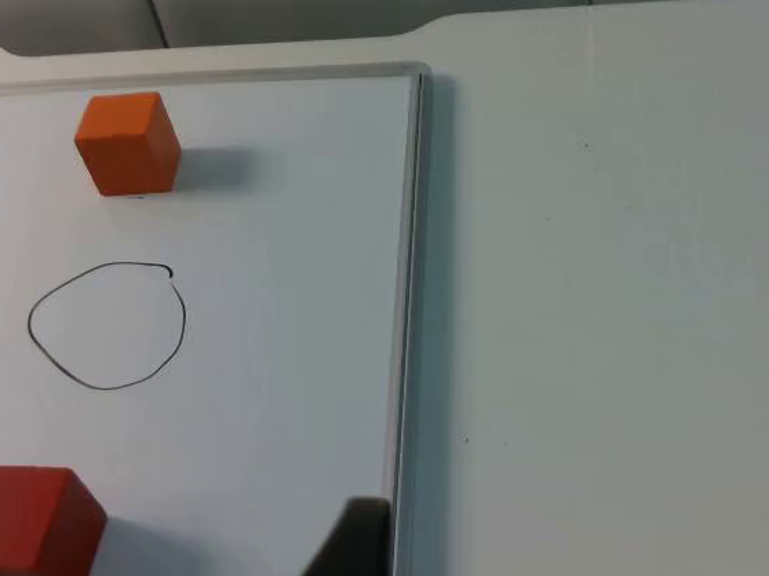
1. Quick one: is the orange cube located at (126,144) under 0.04 m wide?
No
2. Of the two, the red cube located at (32,535) and the orange cube located at (126,144), which is closest to the camera? Tell me briefly.
The red cube, by the look of it.
